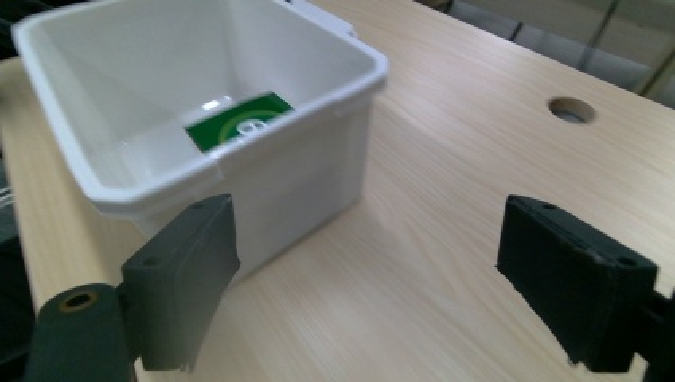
What is the depth value of the green box? (Use 'N/A' if it's out of view.)
The range from the camera to the green box is 247 millimetres.

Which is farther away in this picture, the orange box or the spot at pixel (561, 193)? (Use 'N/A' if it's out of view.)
N/A

